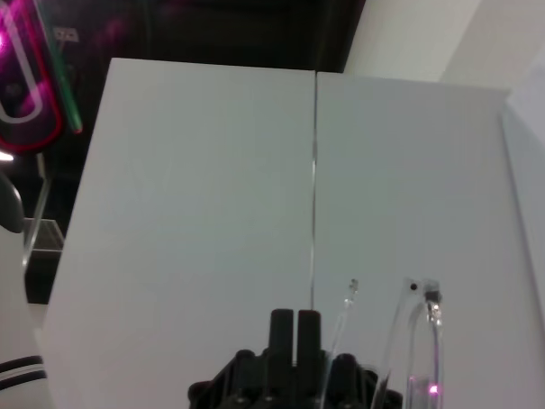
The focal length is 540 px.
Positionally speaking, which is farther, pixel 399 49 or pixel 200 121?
pixel 399 49

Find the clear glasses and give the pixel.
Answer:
(414, 345)

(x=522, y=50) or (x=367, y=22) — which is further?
(x=367, y=22)

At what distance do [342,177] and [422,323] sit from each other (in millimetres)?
274

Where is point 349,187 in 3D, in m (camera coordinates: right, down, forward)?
(0.133, -0.029, 0.933)

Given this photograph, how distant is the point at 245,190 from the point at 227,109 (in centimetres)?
16.9

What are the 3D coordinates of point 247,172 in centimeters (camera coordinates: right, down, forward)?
(-4.3, -5.5, 92.8)

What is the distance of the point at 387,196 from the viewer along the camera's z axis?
0.934m

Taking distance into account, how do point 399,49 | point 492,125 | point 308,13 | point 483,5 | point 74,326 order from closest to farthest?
point 74,326 → point 492,125 → point 483,5 → point 399,49 → point 308,13

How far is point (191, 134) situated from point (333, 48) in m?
2.338

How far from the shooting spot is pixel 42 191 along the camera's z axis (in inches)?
156.43

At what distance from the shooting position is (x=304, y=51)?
3.325 metres

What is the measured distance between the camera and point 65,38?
3392 millimetres

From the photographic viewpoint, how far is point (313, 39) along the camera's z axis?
3.233 m

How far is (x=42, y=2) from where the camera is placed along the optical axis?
9.964ft

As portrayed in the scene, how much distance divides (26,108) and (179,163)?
2554 mm

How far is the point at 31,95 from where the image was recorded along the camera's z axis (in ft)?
10.177

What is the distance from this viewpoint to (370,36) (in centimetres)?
264.3
